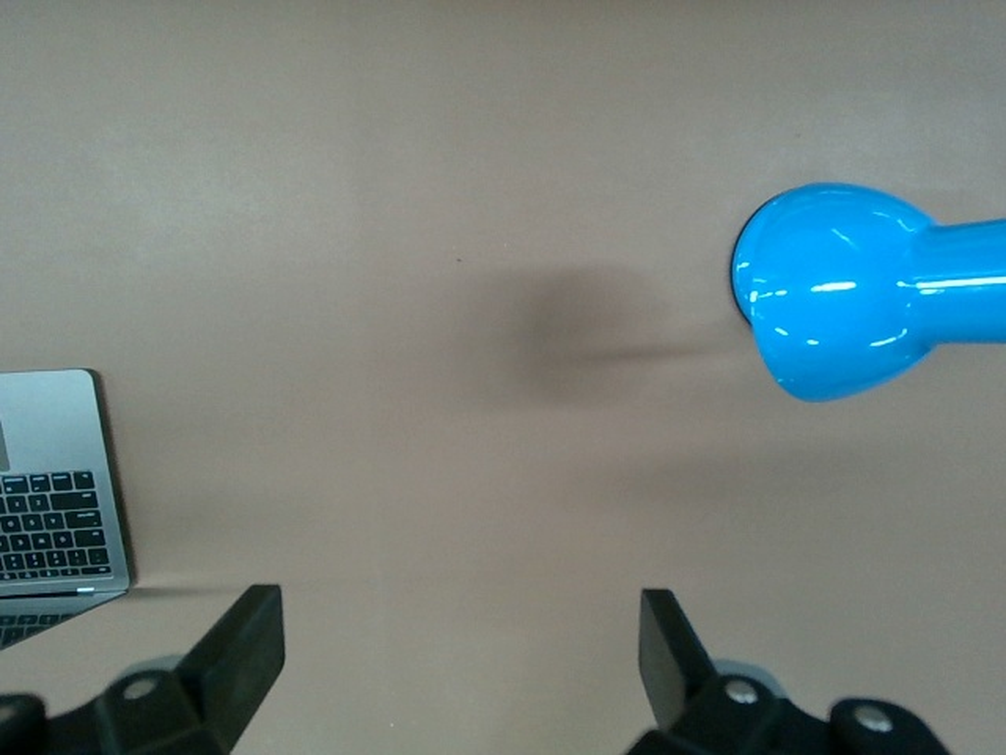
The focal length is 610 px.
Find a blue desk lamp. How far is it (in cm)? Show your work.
Position in the image: (832, 293)
Edges: (867, 189), (867, 387)
Apparent size = 387 - 189 = 198 px
Real size: about 9.9 cm
Distance = focal length * real size / apparent size = 610 * 9.9 / 198 = 30.5 cm
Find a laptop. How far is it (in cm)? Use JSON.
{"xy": [57, 471], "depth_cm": 54.2}
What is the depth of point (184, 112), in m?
0.50
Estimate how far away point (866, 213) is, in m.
0.29
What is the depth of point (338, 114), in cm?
50.5
